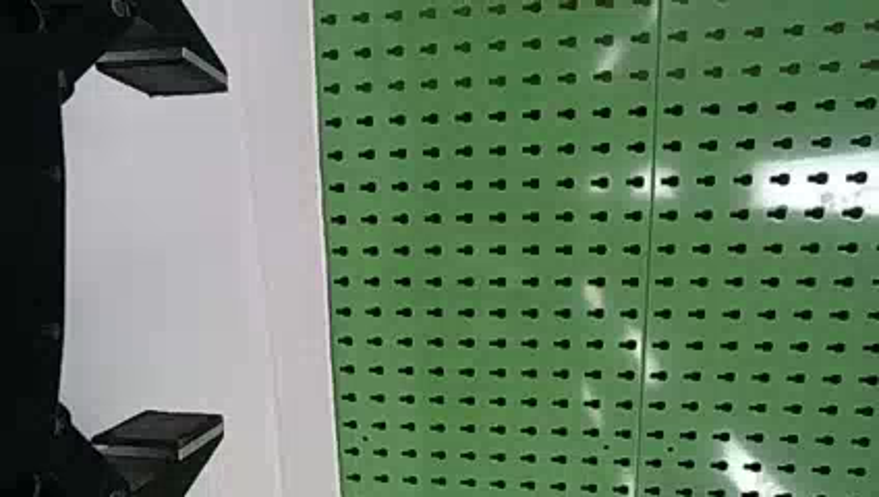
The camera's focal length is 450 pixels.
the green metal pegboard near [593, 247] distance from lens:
26in.
